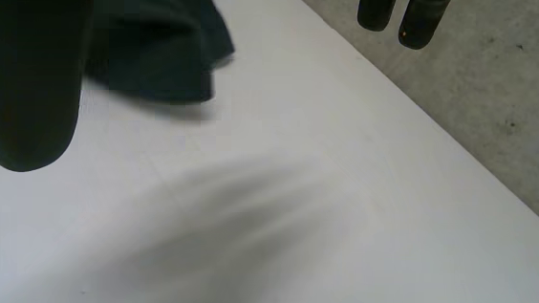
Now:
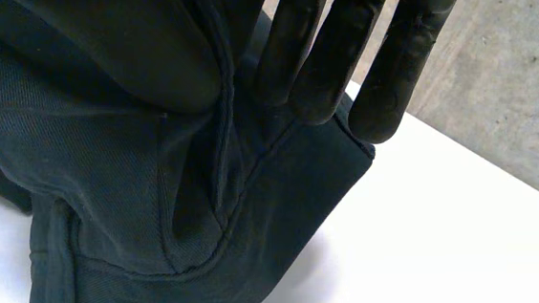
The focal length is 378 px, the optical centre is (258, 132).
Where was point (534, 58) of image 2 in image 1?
[491, 39]
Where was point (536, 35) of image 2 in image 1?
[498, 19]
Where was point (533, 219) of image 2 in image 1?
[446, 168]
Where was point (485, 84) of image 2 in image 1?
[449, 56]
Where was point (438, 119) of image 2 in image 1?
[405, 80]
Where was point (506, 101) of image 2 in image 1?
[461, 74]
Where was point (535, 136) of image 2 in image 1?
[478, 107]
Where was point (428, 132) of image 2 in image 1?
[391, 90]
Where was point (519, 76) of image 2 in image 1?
[476, 54]
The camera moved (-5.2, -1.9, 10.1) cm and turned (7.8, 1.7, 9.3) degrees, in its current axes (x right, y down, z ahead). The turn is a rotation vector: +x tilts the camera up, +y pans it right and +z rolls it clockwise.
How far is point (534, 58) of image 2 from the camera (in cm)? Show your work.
Same point in image 1: (491, 39)
Lens distortion: small
Without the rotation = (491, 39) rotated by (-7.8, -1.7, -9.3) degrees = (456, 59)
Disparity in x = 456 − 534 = -78 px
Pixels from centre = 456 − 258 = 198 px
Depth = (focal length × move right − pixels from centre × move ahead) / disparity = (378 × (-5.2) − 198 × 10.1) / (-78) = (-1965.6 − 1999.8) / (-78) = -3965.4 / (-78) = 50.8 cm
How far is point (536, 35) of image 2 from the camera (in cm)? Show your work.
Same point in image 1: (498, 19)
Lens distortion: small
Without the rotation = (498, 19) rotated by (-7.8, -1.7, -9.3) degrees = (458, 40)
Disparity in x = 458 − 536 = -78 px
Pixels from centre = 458 − 258 = 200 px
Depth = (focal length × move right − pixels from centre × move ahead) / disparity = (378 × (-5.2) − 200 × 10.1) / (-78) = (-1965.6 − 2020) / (-78) = -3985.6 / (-78) = 51.1 cm
